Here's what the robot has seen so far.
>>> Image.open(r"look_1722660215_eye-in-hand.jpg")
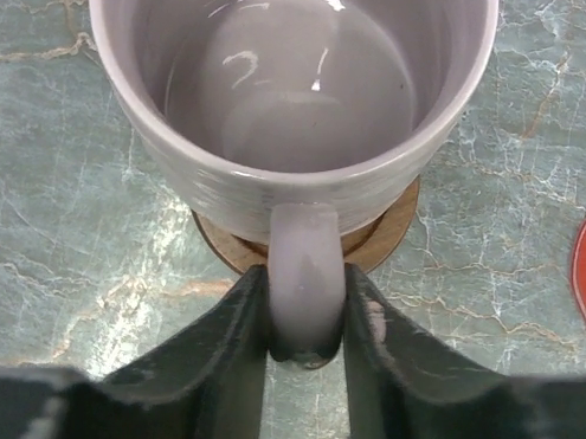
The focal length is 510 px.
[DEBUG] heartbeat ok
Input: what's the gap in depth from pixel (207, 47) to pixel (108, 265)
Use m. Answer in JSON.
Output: {"answer_m": 0.034}
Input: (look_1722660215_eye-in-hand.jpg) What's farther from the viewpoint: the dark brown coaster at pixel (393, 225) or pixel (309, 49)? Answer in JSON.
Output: {"answer": "dark brown coaster at pixel (393, 225)"}
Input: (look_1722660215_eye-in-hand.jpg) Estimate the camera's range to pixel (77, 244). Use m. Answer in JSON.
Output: {"answer_m": 0.198}
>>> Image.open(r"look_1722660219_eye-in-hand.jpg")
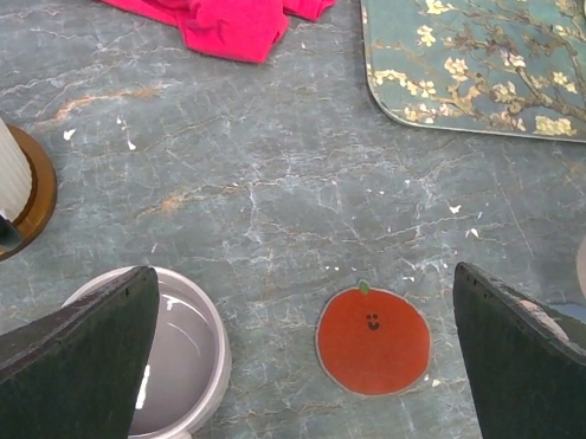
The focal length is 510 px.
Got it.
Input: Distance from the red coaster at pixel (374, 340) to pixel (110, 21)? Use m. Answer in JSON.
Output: {"answer_m": 0.341}
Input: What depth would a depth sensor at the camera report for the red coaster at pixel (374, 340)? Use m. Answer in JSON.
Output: {"answer_m": 0.376}
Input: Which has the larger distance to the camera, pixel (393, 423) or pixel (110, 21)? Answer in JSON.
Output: {"answer": "pixel (110, 21)"}
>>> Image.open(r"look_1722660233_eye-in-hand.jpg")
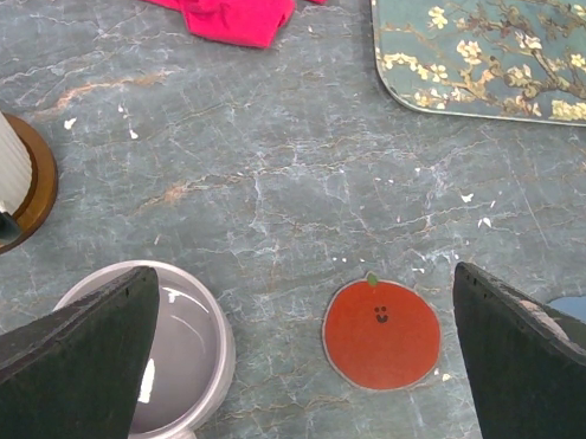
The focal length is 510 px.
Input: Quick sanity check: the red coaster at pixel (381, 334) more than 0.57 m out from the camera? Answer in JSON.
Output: {"answer": false}
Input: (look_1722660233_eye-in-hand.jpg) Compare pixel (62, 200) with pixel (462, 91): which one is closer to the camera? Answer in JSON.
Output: {"answer": "pixel (62, 200)"}
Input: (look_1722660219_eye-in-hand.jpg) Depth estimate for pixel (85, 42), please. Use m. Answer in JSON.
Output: {"answer_m": 0.427}
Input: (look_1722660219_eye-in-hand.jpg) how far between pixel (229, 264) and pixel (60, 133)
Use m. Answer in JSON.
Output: {"answer_m": 0.164}
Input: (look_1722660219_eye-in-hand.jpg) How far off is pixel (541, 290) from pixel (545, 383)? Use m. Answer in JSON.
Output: {"answer_m": 0.362}
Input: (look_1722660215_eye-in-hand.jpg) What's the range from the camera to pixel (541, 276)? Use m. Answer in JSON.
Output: {"answer_m": 0.210}
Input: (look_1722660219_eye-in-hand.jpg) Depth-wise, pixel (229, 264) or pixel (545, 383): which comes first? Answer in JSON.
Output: {"answer": "pixel (545, 383)"}
